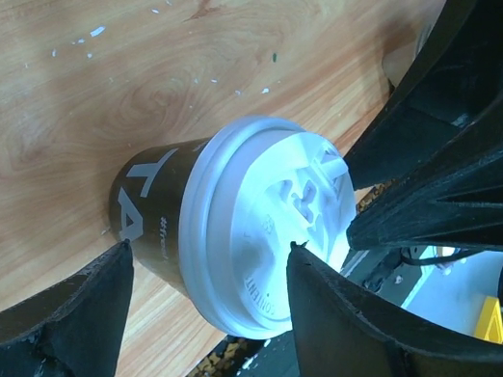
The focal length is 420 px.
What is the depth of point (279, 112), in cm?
30.5
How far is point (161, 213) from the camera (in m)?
0.169
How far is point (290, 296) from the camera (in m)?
0.136
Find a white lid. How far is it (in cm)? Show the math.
Pixel: (270, 189)
Edge pixels: (244, 337), (284, 121)
Size in pixels = √((284 − 244)² + (337 − 121)²) = 220 px
Real size ≈ 8.4 cm
Distance from the camera = focal length × real size / size in pixels = 420 × 8.4 / 220 = 16.0 cm
